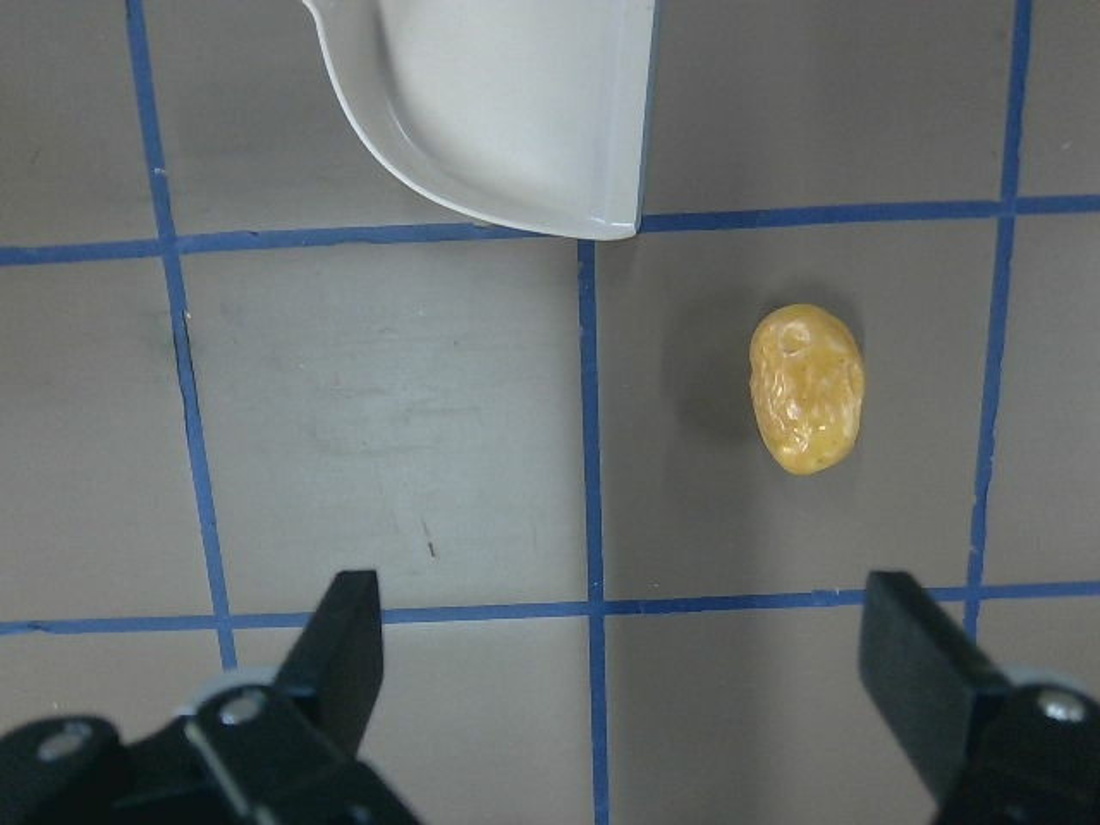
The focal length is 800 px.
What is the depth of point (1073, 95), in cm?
44.3
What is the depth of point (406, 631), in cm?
51.4
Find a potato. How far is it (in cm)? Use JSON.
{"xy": [805, 391], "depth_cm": 43.2}
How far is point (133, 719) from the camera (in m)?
0.527
